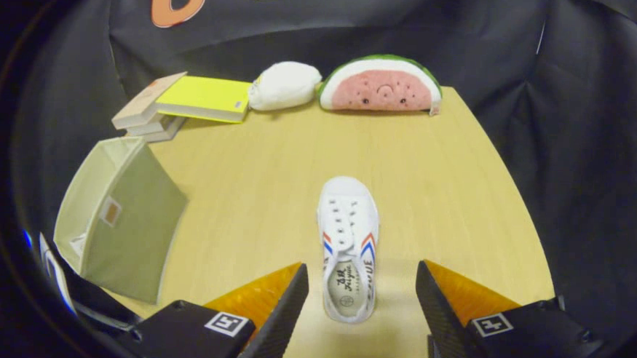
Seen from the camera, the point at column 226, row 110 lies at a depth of 21.0 in.
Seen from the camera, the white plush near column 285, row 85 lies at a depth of 20.1 in.
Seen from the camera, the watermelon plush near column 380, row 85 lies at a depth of 17.8 in.
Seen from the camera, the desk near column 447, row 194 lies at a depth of 13.1 in.
